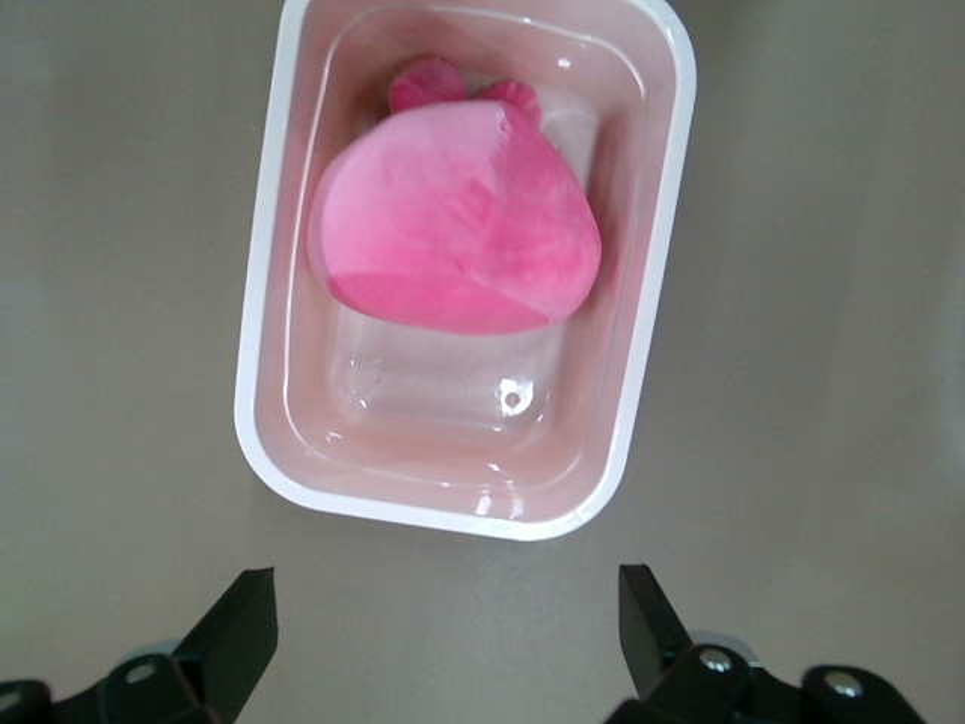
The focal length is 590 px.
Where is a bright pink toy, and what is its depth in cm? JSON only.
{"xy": [450, 222], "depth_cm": 33.9}
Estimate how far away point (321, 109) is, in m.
0.376
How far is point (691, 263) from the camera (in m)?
0.477
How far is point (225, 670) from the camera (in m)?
0.120
